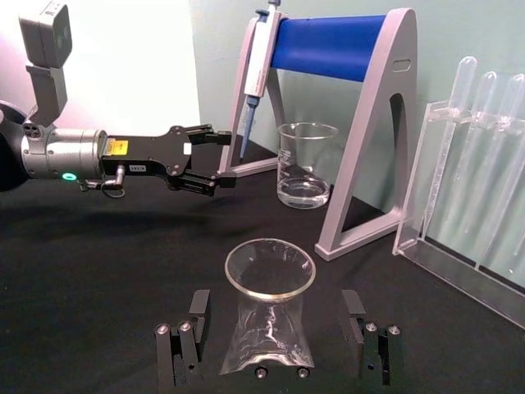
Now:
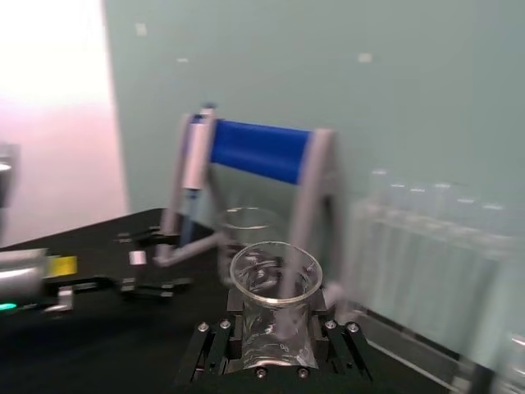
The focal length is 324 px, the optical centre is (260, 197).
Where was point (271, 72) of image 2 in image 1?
out of view
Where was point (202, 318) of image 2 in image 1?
[251, 225]
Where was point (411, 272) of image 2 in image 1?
[495, 197]
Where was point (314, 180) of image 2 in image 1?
[382, 72]
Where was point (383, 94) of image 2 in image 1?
out of view
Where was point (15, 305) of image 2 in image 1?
[75, 177]
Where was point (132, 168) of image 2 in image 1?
[206, 94]
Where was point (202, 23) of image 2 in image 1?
out of view
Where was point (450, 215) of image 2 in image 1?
out of view
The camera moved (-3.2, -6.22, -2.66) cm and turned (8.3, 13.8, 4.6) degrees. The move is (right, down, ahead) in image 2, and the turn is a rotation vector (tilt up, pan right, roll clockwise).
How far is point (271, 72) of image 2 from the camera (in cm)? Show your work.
Same point in image 1: out of view, so can't triangulate
Depth ≈ 52.5 cm
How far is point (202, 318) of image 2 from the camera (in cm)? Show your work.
Same point in image 1: (251, 225)
Lens distortion: small
Corrected for the turn = (251, 225) rotated by (-8.3, -13.8, -4.6) degrees = (174, 279)
Parallax in y = 279 - 318 = -39 px
Pixels from centre = 279 - 197 = 82 px
Depth = (focal length * move down - pixels from centre * move ahead) / parallax = (324 * (-6.22) - 82 * (-2.66)) / (-39) = (-2015.28 - (-218.12)) / (-39) = -1797.16 / (-39) = 46.1 cm
